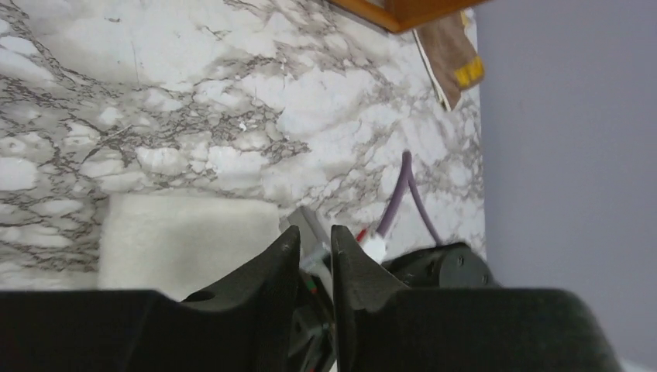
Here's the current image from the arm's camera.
please estimate depth for pixel 612,224
Use inches. Around 26.2in
please estimate depth for pixel 152,205
Use inches. Around 10.5in
please estimate depth for pixel 170,81
Use inches. Around 10.9in
please estimate depth for pixel 233,212
Use inches. Around 12.6in
please estimate depth for pixel 111,108
Use inches. Around 9.7in
please estimate depth for pixel 516,189
Use inches. Around 30.7in
Find the distance between pixel 168,302 and the camera. Use inches. Around 1.3in
